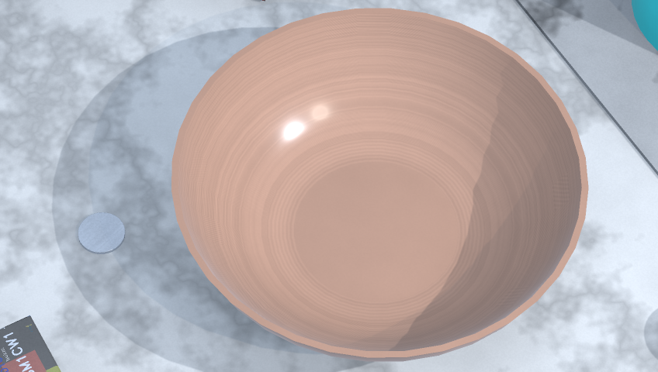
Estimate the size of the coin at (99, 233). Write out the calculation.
Physical size ~ 2.1 cm
Edge pixels: (77, 233), (124, 233)
Size in pixels = 124 - 77 = 47 px
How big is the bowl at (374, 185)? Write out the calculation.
Physical size ~ 18.2 cm
Edge pixels: (171, 185), (587, 185)
Size in pixels = 587 - 171 = 416 px
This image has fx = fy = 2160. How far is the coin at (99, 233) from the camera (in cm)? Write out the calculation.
Distance from the camera = focal length * physical size / size in pixels = 2160 * 2.1 / 47 = 96.5 cm
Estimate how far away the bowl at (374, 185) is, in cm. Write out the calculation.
Distance from the camera = focal length * physical size / size in pixels = 2160 * 18.2 / 416 = 94.5 cm
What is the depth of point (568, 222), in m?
0.946
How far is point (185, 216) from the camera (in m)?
0.935
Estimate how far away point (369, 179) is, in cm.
100.0
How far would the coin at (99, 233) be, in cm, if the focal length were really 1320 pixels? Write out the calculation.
Distance from the camera = focal length * physical size / size in pixels = 1320 * 2.1 / 47 = 59.0 cm
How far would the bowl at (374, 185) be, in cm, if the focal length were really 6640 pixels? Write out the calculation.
Distance from the camera = focal length * physical size / size in pixels = 6640 * 18.2 / 416 = 290.5 cm
